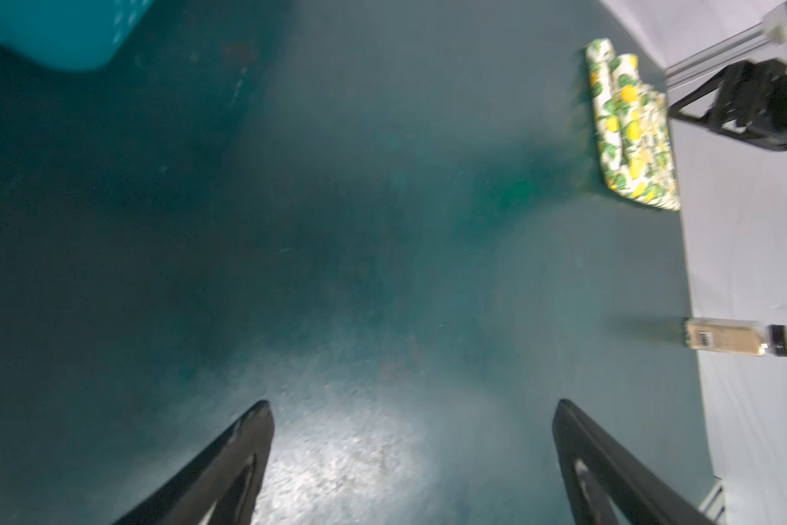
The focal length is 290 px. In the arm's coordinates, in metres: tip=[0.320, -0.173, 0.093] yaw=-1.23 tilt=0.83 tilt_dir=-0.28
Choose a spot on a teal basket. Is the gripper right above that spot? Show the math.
Teal basket: at (68, 35)
Spot straight below the gripper: (328, 375)
Error right in the image ~ -0.110 m
Error up in the image ~ 0.125 m
Image right, in the arm's axes = (cos(yaw), sin(yaw)) = (cos(-1.23), sin(-1.23)) = (0.334, -0.942)
Image up, in the arm's axes = (-sin(yaw), cos(yaw)) = (0.942, 0.334)
Move = error right * image right + error up * image up = -0.110 * (0.334, -0.942) + 0.125 * (0.942, 0.334) = (0.081, 0.145) m
New position = tip + move = (0.320, -0.173) + (0.081, 0.145) = (0.401, -0.028) m
Distance to move = sqrt(0.081**2 + 0.145**2) = 0.166 m
Lined up (within 0.02 m)? 0.166 >= 0.02, so no
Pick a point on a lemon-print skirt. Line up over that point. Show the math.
Lemon-print skirt: at (631, 108)
Spot straight below the gripper: (328, 375)
Error right in the image ~ 0.349 m
Error up in the image ~ 0.260 m
Image right, in the arm's axes = (cos(yaw), sin(yaw)) = (cos(-1.23), sin(-1.23)) = (0.334, -0.942)
Image up, in the arm's axes = (-sin(yaw), cos(yaw)) = (0.942, 0.334)
Move = error right * image right + error up * image up = 0.349 * (0.334, -0.942) + 0.260 * (0.942, 0.334) = (0.361, -0.242) m
New position = tip + move = (0.320, -0.173) + (0.361, -0.242) = (0.681, -0.415) m
Distance to move = sqrt(0.361**2 + (-0.242)**2) = 0.435 m
Lined up before moving (within 0.02 m)? 0.435 >= 0.02, so no
